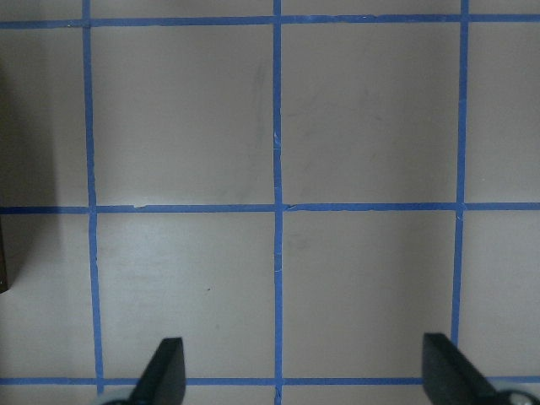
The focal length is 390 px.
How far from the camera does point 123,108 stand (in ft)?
1.648

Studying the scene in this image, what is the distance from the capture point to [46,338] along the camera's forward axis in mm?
528

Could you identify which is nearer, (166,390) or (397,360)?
(166,390)

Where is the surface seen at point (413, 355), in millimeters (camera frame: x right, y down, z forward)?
(187, 211, 526)

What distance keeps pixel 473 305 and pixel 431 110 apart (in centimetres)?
26.4

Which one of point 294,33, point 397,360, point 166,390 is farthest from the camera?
point 397,360

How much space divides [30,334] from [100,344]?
0.097m

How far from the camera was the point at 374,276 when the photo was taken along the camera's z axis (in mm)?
518

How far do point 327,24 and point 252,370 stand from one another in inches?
18.33

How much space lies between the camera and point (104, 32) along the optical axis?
0.495m

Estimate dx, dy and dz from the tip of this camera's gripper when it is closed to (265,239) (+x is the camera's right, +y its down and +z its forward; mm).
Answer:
(-24, -8, 355)

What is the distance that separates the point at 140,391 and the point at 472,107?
51.6 centimetres

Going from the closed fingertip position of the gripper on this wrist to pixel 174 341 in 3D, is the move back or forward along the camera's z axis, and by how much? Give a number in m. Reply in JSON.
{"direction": "back", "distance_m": 0.020}

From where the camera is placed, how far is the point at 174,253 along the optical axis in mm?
518

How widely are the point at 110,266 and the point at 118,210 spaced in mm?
76

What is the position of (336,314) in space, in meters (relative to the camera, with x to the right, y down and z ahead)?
(0.082, 0.153, 0.523)

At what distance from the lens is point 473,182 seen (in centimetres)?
50.7

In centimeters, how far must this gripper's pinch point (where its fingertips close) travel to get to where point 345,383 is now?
42.5

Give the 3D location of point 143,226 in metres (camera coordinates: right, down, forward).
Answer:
(-0.173, 0.035, 0.515)

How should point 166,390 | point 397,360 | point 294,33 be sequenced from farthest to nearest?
1. point 397,360
2. point 294,33
3. point 166,390

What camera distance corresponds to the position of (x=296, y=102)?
500mm

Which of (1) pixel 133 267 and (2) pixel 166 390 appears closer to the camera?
(2) pixel 166 390

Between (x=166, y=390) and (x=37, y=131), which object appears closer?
(x=166, y=390)

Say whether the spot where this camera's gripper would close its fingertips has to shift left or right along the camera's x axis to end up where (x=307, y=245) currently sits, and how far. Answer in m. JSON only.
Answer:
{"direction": "right", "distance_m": 0.032}

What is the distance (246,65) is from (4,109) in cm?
31.9

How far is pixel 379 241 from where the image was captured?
0.514 m

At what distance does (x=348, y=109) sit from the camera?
0.501 meters
